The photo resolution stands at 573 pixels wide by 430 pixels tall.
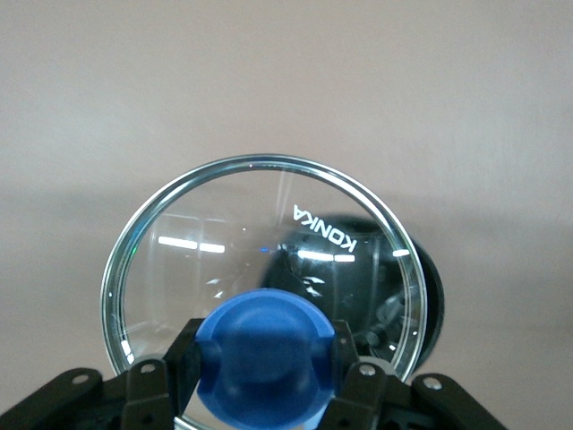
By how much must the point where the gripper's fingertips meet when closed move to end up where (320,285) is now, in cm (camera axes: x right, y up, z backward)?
(2.7, 2.6, -2.8)

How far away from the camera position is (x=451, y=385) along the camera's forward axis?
0.105 metres

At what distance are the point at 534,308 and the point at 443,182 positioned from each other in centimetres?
18.3

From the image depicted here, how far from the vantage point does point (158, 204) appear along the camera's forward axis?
177 mm

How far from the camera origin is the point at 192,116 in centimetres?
36.9

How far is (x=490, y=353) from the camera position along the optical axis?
40.2cm

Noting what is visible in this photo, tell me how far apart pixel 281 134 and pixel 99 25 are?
22.0 centimetres

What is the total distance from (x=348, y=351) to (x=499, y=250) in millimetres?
336

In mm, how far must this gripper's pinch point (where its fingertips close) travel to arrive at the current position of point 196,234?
73

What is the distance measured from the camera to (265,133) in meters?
0.371

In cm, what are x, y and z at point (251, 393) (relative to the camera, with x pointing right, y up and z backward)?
(-1.5, -6.9, -13.6)

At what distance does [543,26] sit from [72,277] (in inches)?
22.70

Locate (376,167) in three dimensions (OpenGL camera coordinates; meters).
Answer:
(0.094, 0.055, -0.376)

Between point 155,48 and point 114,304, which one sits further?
point 155,48

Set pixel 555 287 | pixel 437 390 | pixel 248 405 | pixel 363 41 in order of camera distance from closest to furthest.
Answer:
pixel 437 390 < pixel 248 405 < pixel 363 41 < pixel 555 287

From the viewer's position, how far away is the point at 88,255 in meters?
0.387

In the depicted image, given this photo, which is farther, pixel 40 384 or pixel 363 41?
pixel 40 384

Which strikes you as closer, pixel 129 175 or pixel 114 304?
pixel 114 304

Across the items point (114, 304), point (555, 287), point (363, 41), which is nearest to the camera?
point (114, 304)

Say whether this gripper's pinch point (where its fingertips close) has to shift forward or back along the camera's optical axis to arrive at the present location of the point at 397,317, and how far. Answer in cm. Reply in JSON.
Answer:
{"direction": "forward", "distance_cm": 2.3}

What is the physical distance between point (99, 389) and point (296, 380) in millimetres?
69

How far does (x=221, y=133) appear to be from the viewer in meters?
0.371

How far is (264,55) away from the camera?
1.187 feet

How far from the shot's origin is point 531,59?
36.3 cm

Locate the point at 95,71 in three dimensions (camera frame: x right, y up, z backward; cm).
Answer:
(-20.5, 15.6, -36.4)

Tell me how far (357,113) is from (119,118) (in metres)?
0.255

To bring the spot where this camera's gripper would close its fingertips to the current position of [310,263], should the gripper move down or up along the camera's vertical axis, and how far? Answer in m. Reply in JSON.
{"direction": "up", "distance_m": 0.037}
